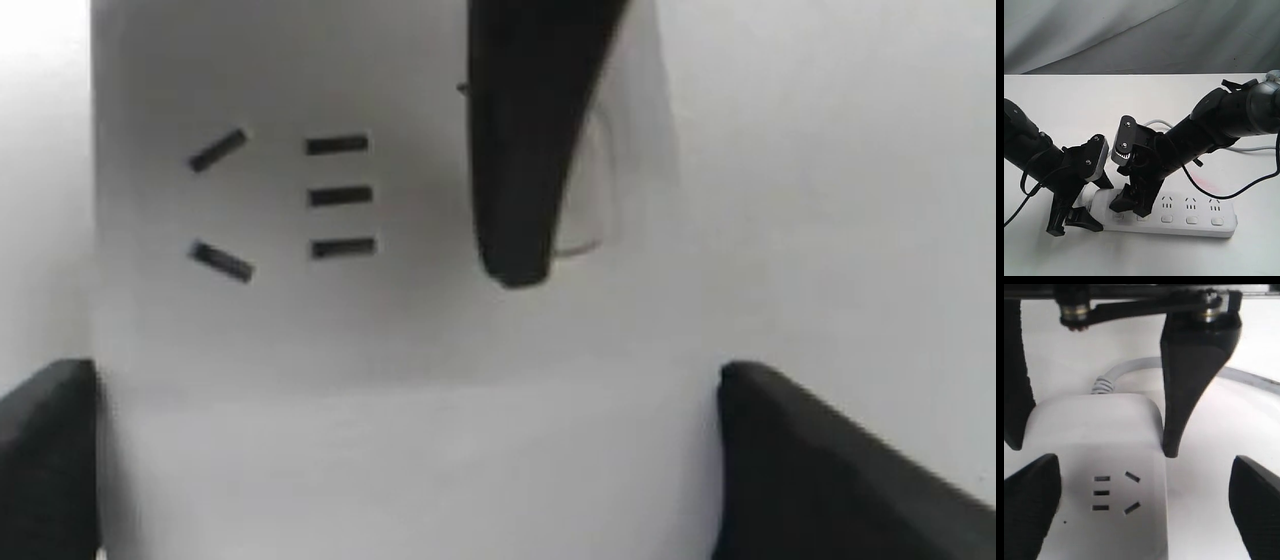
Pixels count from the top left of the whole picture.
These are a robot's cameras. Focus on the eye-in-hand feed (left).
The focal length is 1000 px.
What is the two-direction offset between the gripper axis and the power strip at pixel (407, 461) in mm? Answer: 1 mm to the left and 9 mm up
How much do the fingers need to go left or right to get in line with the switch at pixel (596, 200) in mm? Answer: 20 mm to the right
